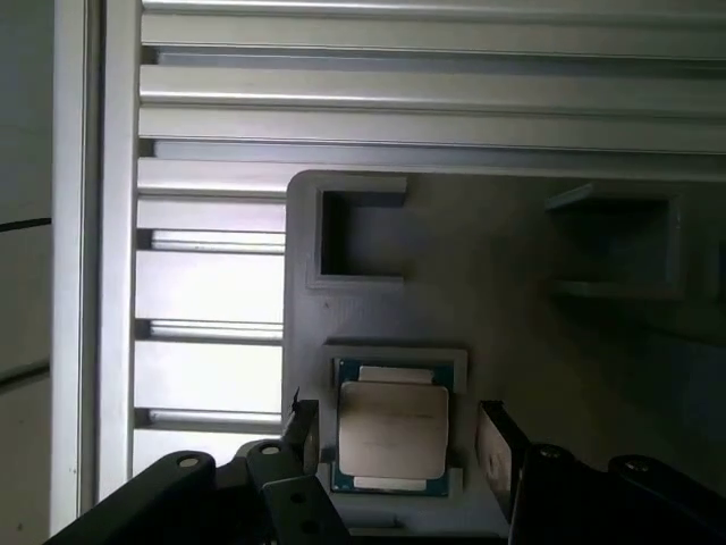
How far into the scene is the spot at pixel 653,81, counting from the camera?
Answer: 18.9 centimeters.
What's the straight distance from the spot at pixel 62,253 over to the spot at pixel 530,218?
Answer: 20.1 centimeters.
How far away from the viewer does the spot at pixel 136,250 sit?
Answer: 19.6 centimeters.
